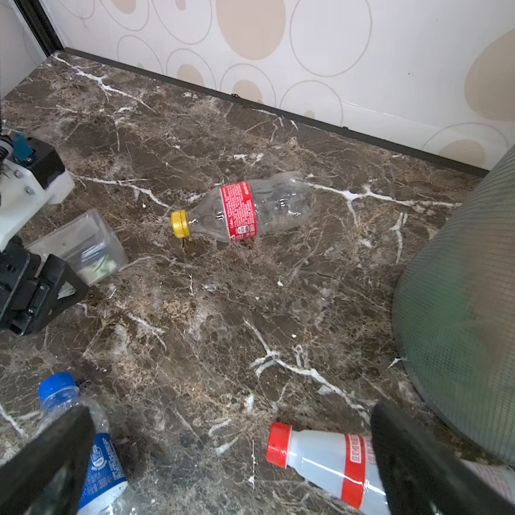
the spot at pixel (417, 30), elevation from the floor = 11.3 cm.
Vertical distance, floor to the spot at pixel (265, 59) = 4.5 cm.
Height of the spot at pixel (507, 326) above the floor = 13.4 cm.
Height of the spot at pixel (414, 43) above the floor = 10.0 cm.
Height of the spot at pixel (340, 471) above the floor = 4.0 cm.
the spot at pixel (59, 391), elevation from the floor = 3.2 cm.
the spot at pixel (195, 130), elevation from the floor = 0.0 cm.
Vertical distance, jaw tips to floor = 20.8 cm.
